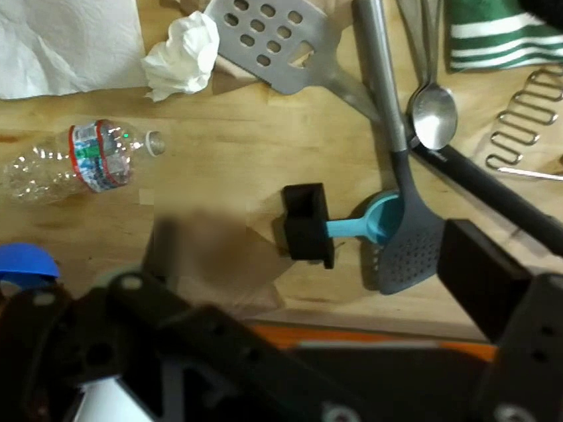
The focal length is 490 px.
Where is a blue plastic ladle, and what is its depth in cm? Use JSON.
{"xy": [376, 225], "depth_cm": 54.4}
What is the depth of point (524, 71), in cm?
46.9
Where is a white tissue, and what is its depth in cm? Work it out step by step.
Pixel: (178, 61)
Edges: (142, 64), (218, 46)
Apparent span = sqrt((218 - 142)^2 + (64 - 46)^2) = 78 px
True span ≈ 7.9 cm
Distance = focal length * true span / apparent span = 490 * 7.9 / 78 = 49.6 cm
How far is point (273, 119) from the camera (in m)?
0.523
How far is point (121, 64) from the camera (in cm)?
50.0
